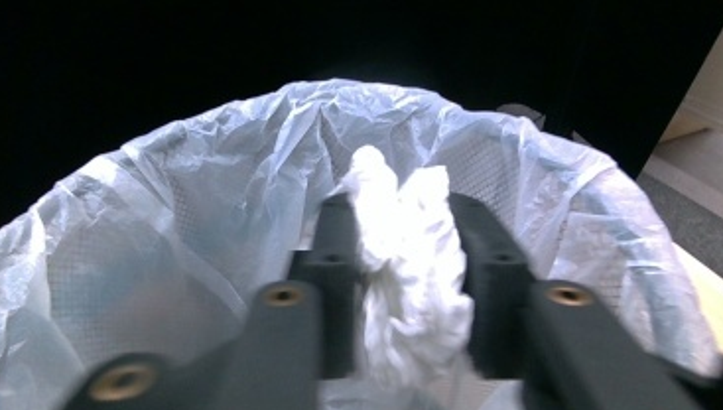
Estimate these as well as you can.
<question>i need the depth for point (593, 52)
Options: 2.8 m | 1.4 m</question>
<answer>1.4 m</answer>
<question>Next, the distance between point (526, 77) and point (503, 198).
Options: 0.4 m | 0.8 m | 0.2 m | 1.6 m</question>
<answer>1.6 m</answer>
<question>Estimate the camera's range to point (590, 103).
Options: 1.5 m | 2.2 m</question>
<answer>1.5 m</answer>
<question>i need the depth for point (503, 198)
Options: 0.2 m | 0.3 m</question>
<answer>0.2 m</answer>
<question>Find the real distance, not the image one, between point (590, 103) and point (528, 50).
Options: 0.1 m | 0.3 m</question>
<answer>0.3 m</answer>
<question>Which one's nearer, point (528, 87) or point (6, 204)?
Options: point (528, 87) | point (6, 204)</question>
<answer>point (6, 204)</answer>
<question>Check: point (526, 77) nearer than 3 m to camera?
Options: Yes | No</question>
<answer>Yes</answer>
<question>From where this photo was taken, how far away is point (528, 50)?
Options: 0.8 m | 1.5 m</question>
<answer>1.5 m</answer>
